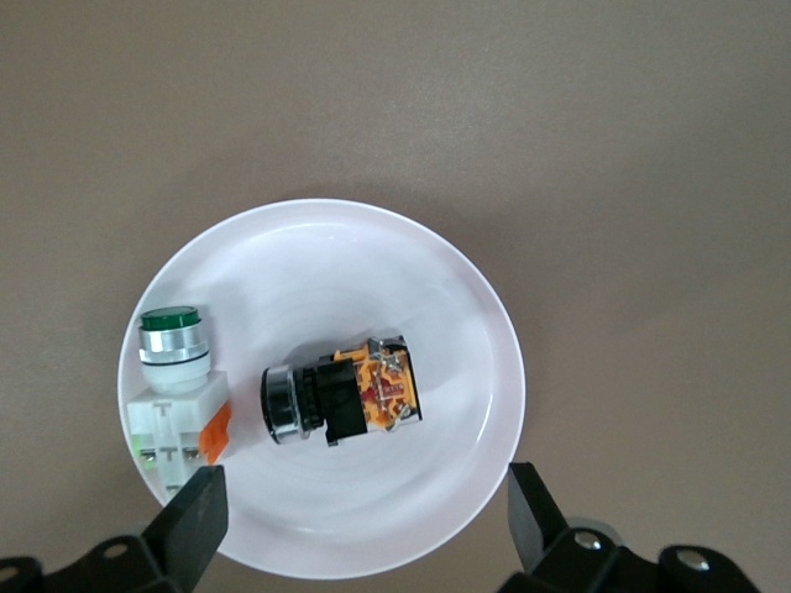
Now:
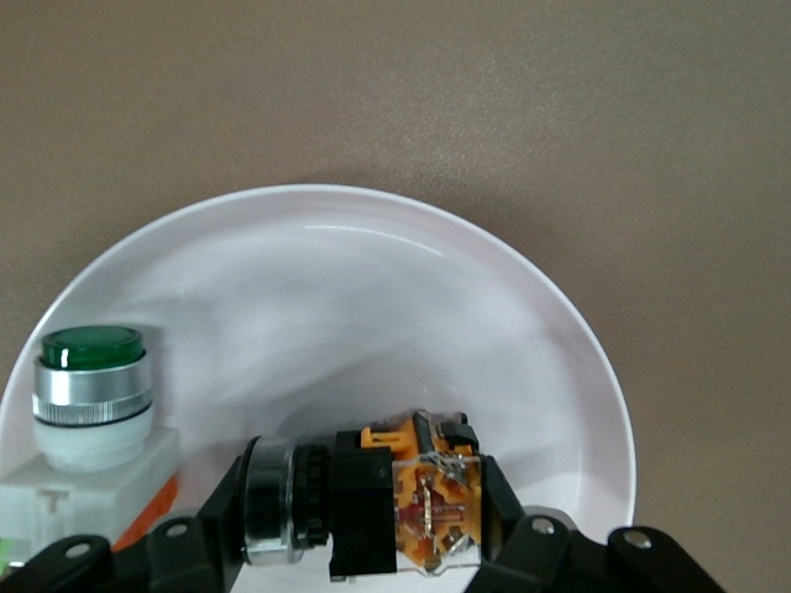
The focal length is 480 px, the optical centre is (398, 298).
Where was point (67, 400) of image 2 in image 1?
[161, 348]
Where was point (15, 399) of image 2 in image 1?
[127, 355]
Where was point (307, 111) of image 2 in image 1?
[286, 154]
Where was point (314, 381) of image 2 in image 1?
[312, 329]
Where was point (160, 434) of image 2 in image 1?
[215, 374]
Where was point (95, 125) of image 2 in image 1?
[153, 178]
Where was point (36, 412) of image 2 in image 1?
[143, 359]
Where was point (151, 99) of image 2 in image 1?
[187, 158]
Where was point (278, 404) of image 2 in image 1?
[290, 348]
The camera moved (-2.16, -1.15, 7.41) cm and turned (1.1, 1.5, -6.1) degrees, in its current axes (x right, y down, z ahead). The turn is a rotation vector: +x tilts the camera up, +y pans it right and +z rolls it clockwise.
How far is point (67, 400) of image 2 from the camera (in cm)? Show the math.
Match in image 1: (161, 348)
Lens distortion: small
Without the rotation = (161, 348) rotated by (-1.1, -1.5, 6.1) degrees = (140, 332)
Shift in x = 140 - 67 = 73 px
Pixels from centre = 140 - 398 = -258 px
Depth = (focal length × move right - pixels from centre × move ahead) / shift = (480 × (-2.16) - (-258) × 7.41) / 73 = (-1036.8 - (-1911.78)) / 73 = 874.98 / 73 = 12.0 cm
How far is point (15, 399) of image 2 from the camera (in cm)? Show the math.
Match in image 1: (127, 355)
Lens distortion: small
Without the rotation = (127, 355) rotated by (-1.1, -1.5, 6.1) degrees = (105, 335)
Shift in x = 105 - 15 = 90 px
Pixels from centre = 105 - 398 = -293 px
Depth = (focal length × move right - pixels from centre × move ahead) / shift = (480 × (-2.16) - (-293) × 7.41) / 90 = (-1036.8 - (-2171.13)) / 90 = 1134.33 / 90 = 12.6 cm
